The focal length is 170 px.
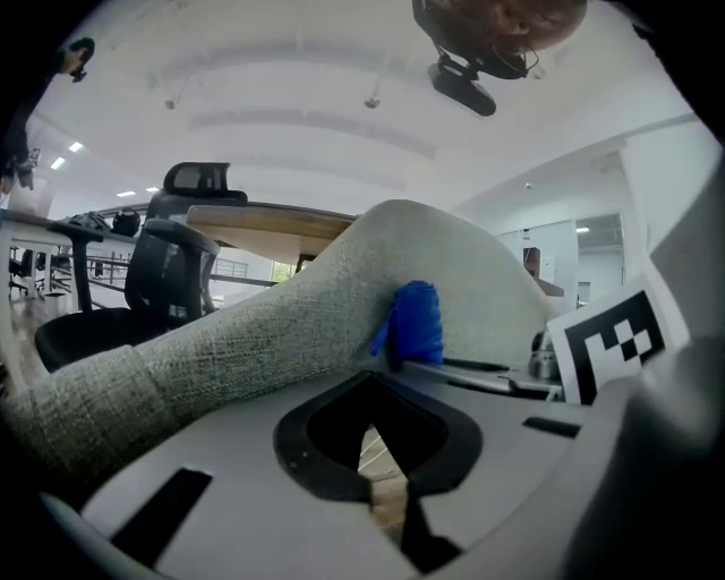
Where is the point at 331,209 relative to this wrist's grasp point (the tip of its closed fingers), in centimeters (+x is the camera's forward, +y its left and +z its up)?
(545.2, 117.6, 285.5)

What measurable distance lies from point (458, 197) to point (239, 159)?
16.396ft

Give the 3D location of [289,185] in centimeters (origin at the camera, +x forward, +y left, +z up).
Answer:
(430.4, 220.3, 304.9)

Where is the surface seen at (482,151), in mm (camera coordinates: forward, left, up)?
(1805, -1717, 2035)

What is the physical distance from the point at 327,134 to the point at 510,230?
171.17 inches

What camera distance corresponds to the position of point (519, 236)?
2858 millimetres

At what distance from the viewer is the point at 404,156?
3170 millimetres

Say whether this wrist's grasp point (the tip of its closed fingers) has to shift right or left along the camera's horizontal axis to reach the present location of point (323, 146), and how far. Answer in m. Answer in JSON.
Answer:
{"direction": "left", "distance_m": 0.913}

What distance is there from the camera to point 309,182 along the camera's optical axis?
13.960 ft

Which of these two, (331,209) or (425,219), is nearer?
(425,219)

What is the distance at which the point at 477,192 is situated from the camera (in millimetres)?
1977

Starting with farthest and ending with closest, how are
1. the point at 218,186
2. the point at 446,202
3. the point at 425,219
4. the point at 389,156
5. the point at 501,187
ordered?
the point at 389,156, the point at 446,202, the point at 501,187, the point at 218,186, the point at 425,219

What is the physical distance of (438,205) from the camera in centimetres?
290.5

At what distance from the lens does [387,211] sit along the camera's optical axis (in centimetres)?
17.8

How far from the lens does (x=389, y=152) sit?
122.29 inches

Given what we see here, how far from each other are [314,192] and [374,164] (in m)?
2.08

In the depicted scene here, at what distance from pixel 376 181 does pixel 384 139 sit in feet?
4.35

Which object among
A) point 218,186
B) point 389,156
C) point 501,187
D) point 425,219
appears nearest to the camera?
point 425,219

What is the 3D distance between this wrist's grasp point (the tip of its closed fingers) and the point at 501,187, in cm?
269.6

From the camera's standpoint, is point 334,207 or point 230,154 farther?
point 334,207

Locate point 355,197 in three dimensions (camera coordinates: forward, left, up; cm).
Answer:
(486.2, 30.2, 281.6)

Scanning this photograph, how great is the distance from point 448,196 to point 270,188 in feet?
16.03

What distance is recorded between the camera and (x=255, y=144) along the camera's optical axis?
9.011ft

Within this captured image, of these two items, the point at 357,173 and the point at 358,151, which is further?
the point at 357,173

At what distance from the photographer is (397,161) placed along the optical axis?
3337 millimetres

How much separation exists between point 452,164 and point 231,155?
16.249 feet
